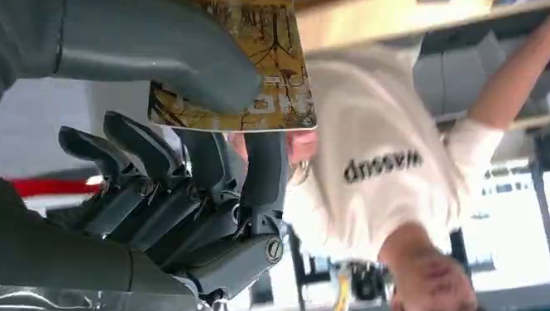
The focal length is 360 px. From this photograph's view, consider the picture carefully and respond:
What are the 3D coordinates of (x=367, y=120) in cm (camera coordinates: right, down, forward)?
(20.1, -7.6, 78.3)

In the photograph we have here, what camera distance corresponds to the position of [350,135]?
2.558 ft

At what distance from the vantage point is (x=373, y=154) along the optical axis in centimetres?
77.2

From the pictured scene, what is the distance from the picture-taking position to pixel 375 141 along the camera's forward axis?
77.6 cm

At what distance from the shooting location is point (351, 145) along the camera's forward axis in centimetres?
77.7

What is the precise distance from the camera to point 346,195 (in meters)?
0.769

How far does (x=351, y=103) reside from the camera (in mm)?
787

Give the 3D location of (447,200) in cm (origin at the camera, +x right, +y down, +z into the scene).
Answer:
(38.5, 10.1, 79.5)

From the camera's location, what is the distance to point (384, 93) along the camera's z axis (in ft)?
2.592

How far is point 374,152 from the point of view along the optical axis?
77.2 cm

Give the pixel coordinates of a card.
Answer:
(253,59)
